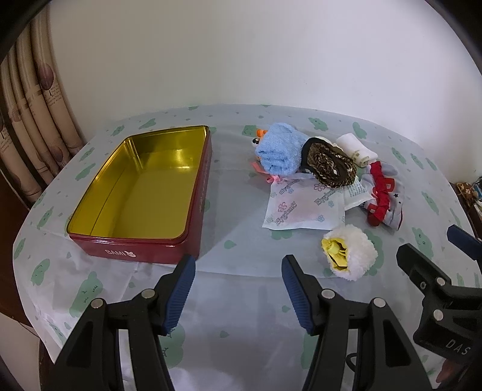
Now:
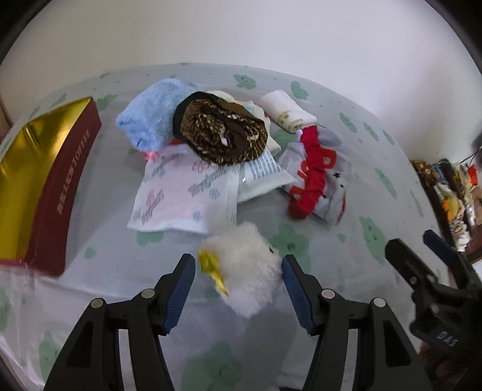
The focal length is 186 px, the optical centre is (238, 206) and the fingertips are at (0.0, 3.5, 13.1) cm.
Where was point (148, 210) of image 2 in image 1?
[283, 214]
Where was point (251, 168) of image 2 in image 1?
[348, 190]
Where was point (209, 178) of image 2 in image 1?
[327, 194]
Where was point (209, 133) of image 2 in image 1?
[325, 166]
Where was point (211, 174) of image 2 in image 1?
[327, 192]
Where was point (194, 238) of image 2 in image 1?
[315, 233]
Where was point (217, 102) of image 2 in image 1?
[329, 146]
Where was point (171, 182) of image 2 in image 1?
[300, 196]
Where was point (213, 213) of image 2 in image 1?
[331, 217]
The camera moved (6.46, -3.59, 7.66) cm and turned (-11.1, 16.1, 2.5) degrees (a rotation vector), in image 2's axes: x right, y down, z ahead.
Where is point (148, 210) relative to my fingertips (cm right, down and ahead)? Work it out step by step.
In image 1: (283, 214)
Lens distortion: too large to triangulate
Estimated depth ≈ 14.1 cm
Right of the camera ≈ -7.5 cm
Down from the camera ≈ 0.3 cm
Offset = (right, down, depth) − fingertips = (-7.5, 0.3, 14.1) − (0.0, 3.5, 13.1) = (-7.5, -3.2, 1.0) cm
Between the fingers? no
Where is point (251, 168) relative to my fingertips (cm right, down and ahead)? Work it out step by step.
In image 1: (348, 190)
Lens distortion: too large to triangulate
Estimated depth ≈ 14.4 cm
Right of the camera = (x − centre x) × depth / focal length = (251 − 238) × 14.4 / 186 = 1.0 cm
Down from the camera = (y − centre y) × depth / focal length = (168 − 206) × 14.4 / 186 = -2.9 cm
Offset = (right, down, depth) − fingertips = (1.0, -2.9, 14.4) − (0.0, 3.5, 13.1) = (1.0, -6.4, 1.3) cm
Between the fingers? no
